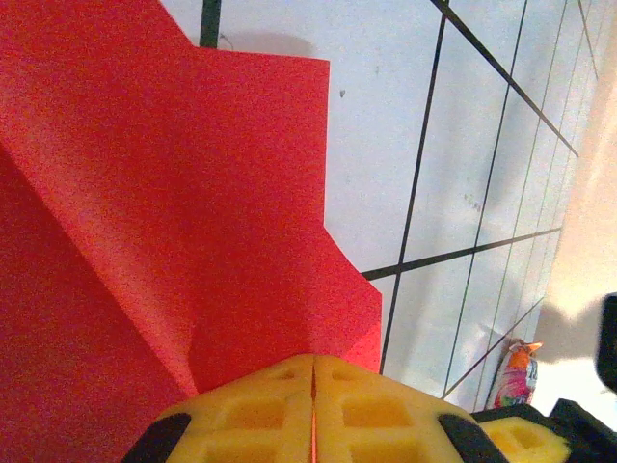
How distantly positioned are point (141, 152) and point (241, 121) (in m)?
0.022

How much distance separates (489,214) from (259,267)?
7.77 inches

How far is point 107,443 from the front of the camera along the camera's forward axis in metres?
0.071

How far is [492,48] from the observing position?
18.5 cm

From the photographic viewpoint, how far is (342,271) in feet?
0.377

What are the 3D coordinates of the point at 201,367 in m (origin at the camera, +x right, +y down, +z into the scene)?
(-0.023, 0.029, 0.084)

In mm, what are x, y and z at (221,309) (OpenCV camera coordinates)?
(-19, 17, 85)

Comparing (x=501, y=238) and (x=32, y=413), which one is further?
(x=501, y=238)

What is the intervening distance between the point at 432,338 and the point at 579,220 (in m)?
0.511

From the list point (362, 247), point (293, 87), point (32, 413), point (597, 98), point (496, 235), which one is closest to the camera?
point (32, 413)

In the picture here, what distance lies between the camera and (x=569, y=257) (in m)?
0.584

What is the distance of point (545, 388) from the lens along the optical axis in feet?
2.018

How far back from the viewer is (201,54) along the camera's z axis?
70 millimetres

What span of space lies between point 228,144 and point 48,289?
4.1 centimetres

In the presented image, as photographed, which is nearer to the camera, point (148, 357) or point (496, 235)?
point (148, 357)

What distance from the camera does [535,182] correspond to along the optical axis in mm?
334

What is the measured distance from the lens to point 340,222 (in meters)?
0.118

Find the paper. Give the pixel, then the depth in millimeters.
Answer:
[193, 193], 75 millimeters
